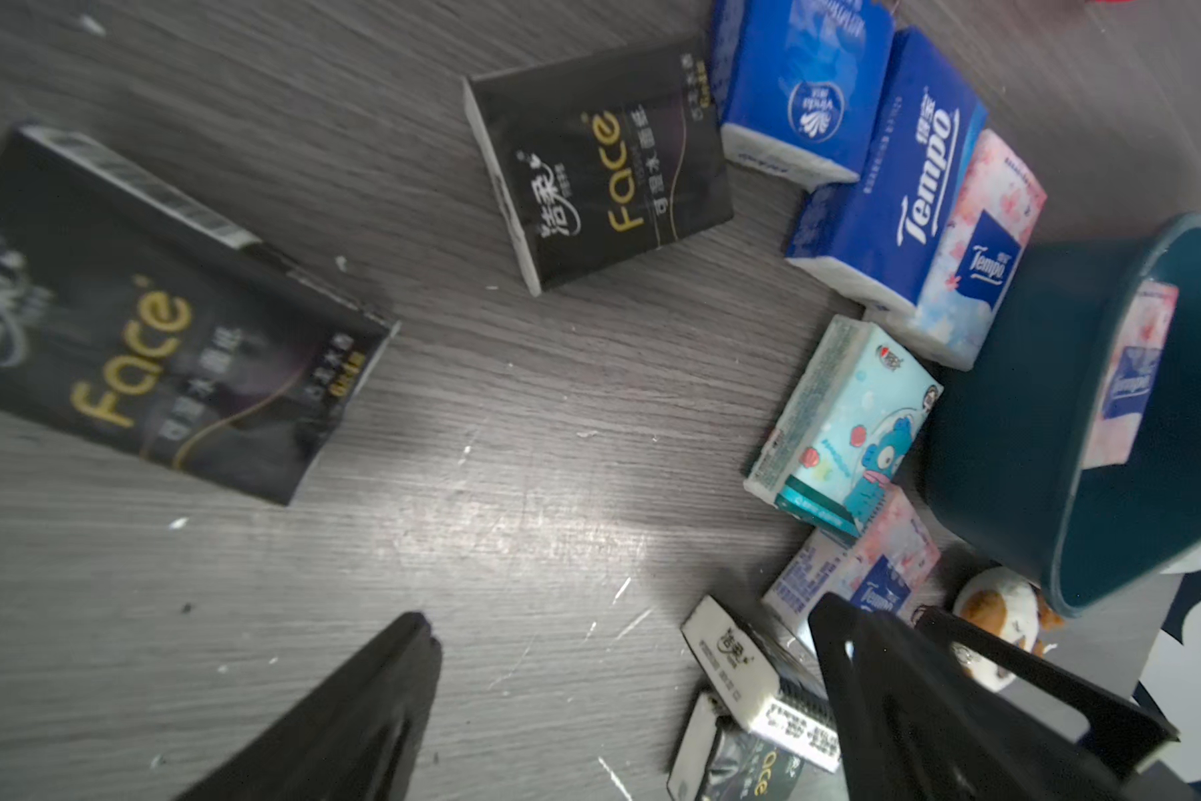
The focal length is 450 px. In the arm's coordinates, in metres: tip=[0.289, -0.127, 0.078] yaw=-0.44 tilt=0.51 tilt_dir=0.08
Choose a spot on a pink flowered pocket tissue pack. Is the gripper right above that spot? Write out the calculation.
Pink flowered pocket tissue pack: pixel (943, 331)
Spot straight below the gripper: (552, 506)
Error right in the image ≈ 0.150 m
Error up in the image ≈ 0.051 m
Image right, in the arm's axes = (cos(yaw), sin(yaw)) = (cos(-0.44), sin(-0.44)) = (0.905, -0.426)
Image up, in the arm's axes = (-sin(yaw), cos(yaw)) = (0.426, 0.905)
Move = error right × image right + error up × image up = 0.150 × (0.905, -0.426) + 0.051 × (0.426, 0.905) = (0.157, -0.018) m
Goal = tip + move = (0.289, -0.127) + (0.157, -0.018) = (0.446, -0.145) m
Distance to move = √(0.157² + (-0.018)²) = 0.158 m
Lined up (within 0.02 m)? 0.158 ≥ 0.02, so no
